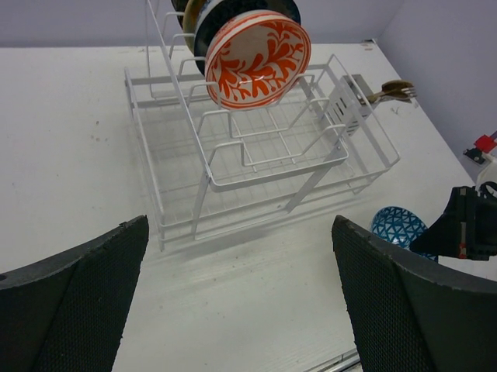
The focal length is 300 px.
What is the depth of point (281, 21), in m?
0.272
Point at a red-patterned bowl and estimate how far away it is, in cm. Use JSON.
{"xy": [258, 54], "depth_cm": 34.6}
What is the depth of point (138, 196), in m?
0.505
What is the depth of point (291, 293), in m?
0.487
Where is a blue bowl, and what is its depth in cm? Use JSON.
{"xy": [394, 224], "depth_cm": 48.4}
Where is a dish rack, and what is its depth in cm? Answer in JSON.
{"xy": [227, 170], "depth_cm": 57.0}
